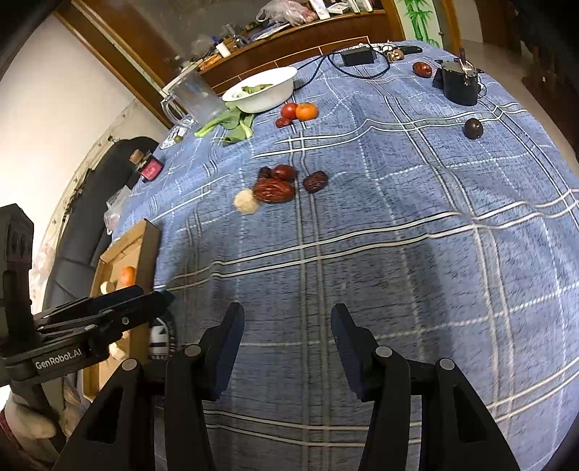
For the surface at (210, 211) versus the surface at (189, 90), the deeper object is the surface at (189, 90).
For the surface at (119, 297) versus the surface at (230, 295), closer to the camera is the surface at (119, 297).
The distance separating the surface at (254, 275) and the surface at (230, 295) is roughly 3.3 centimeters.
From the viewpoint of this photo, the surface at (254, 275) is 21.3 centimeters away.
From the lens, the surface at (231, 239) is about 24.8 centimeters away.
